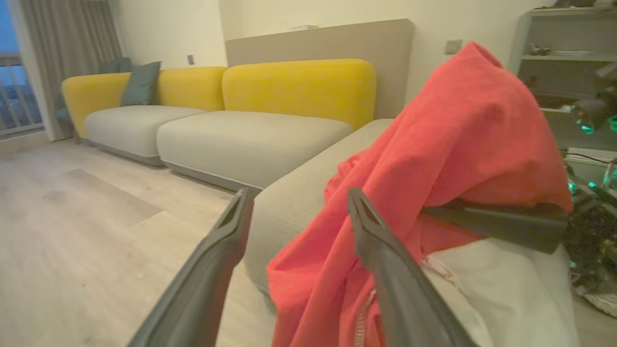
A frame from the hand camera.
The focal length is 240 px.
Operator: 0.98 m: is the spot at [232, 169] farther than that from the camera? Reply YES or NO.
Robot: YES.
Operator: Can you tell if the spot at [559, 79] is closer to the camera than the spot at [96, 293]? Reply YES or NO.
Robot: NO.
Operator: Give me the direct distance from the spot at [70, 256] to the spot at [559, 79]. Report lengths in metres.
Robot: 2.49 m.
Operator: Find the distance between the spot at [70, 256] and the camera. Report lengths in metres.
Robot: 0.92 m.
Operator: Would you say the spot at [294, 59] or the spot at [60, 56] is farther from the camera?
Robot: The spot at [60, 56].
